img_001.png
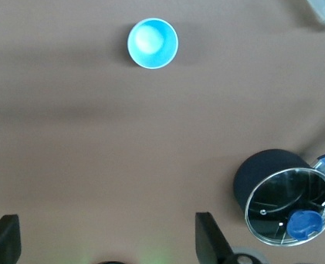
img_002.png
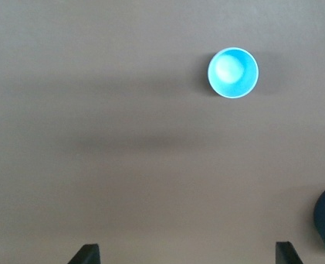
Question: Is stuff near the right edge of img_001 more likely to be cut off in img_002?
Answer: yes

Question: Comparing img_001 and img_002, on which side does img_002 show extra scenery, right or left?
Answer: left

